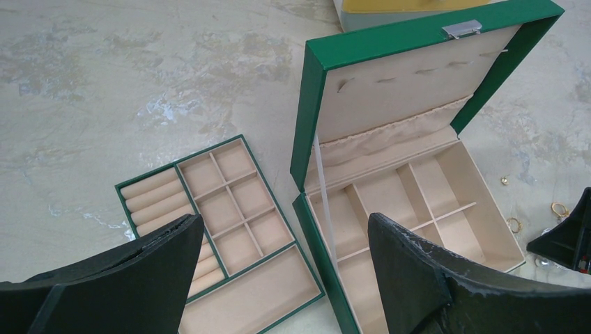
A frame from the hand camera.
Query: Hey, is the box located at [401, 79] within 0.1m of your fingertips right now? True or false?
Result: false
